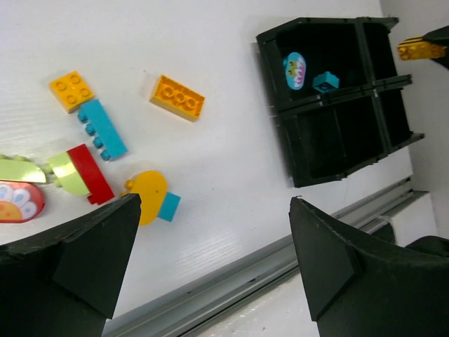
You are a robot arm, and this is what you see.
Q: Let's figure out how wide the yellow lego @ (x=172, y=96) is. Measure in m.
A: approx. 0.035 metres
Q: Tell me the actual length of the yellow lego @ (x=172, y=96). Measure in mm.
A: approx. 62 millimetres
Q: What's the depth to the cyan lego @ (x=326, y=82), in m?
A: approx. 0.475 metres
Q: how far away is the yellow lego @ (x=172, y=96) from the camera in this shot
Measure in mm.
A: approx. 349 millimetres
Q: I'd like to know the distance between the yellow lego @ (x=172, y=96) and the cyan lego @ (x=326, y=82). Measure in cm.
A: approx. 28.0 centimetres
